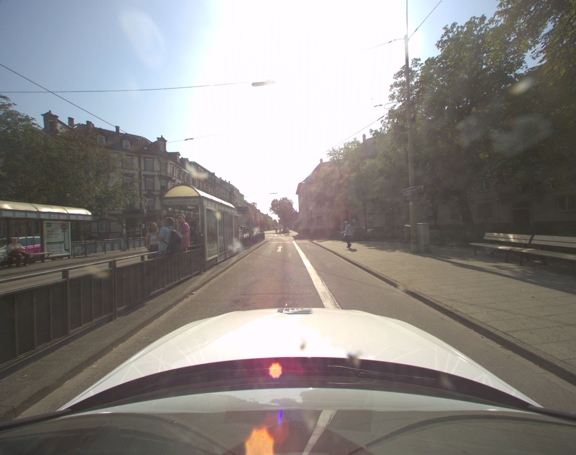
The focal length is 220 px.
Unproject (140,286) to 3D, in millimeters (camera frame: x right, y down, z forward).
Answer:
(-2937, 1151, 4169)

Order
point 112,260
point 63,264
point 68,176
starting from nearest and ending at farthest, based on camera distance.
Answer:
point 63,264 → point 112,260 → point 68,176

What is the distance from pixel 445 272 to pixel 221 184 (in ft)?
260

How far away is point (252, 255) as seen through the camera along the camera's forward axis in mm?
12455

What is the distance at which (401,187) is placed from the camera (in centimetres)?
1471

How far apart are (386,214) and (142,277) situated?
124 feet

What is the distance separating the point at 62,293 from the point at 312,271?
277 inches

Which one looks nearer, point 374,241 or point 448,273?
point 448,273

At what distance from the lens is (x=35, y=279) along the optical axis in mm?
7846

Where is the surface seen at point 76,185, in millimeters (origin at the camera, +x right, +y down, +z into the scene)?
(-20738, -3882, 20724)

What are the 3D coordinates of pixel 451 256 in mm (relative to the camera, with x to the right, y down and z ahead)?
(6214, 1184, 8398)

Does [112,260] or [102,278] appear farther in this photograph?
[112,260]

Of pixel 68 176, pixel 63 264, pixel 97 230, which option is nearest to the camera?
pixel 63 264

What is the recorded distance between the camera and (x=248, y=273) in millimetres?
7402

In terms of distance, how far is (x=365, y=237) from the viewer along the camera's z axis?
18.2m

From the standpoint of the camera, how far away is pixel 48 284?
6679 mm

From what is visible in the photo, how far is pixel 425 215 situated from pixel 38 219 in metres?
38.7

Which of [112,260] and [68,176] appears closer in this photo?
[112,260]

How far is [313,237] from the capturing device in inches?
1319

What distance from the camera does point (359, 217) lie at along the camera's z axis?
128 feet

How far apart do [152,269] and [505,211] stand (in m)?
34.4

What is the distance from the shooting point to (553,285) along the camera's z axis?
444 centimetres

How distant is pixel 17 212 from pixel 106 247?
6532mm
